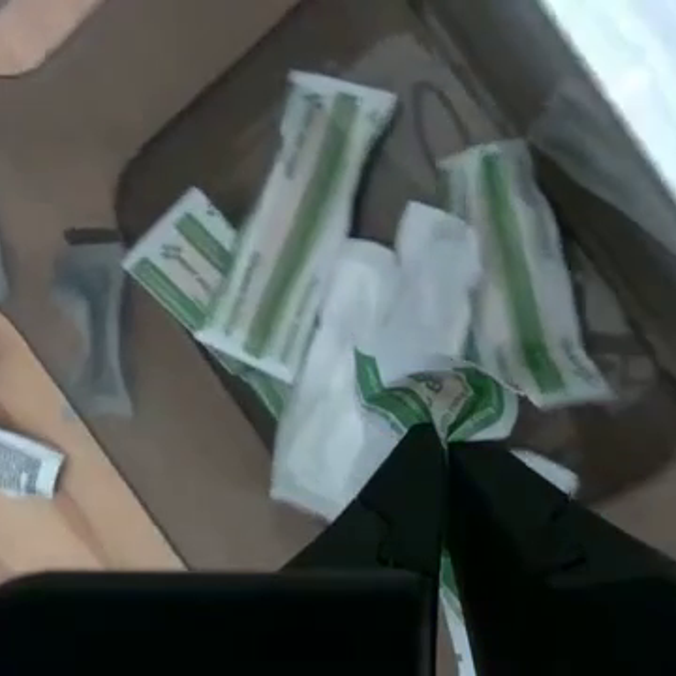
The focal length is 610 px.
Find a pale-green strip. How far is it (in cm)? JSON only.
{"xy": [344, 111], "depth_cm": 17.2}
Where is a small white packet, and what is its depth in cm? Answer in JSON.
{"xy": [6, 459], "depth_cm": 23.1}
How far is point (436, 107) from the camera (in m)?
0.17
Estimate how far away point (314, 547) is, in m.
0.06
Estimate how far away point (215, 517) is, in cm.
21.5
